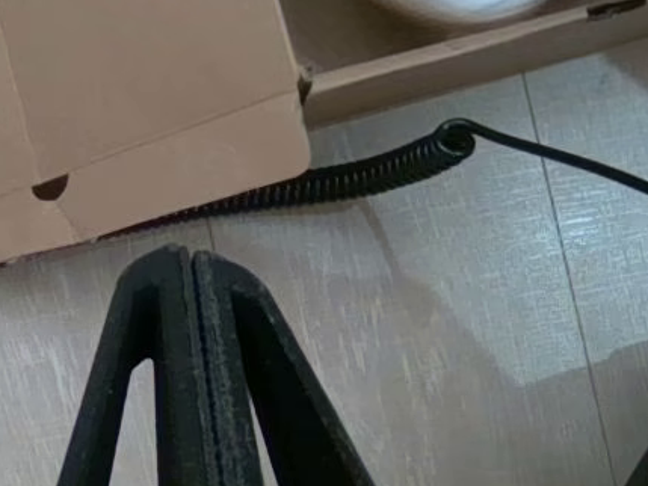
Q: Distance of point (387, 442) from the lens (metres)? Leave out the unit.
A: 0.635
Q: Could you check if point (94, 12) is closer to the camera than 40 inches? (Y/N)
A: Y.
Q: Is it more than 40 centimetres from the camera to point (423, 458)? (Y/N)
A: Y.
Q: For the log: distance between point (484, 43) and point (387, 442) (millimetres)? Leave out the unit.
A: 250
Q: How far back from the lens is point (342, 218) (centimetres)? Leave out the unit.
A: 64.8
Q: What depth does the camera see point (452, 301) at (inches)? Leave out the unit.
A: 25.6
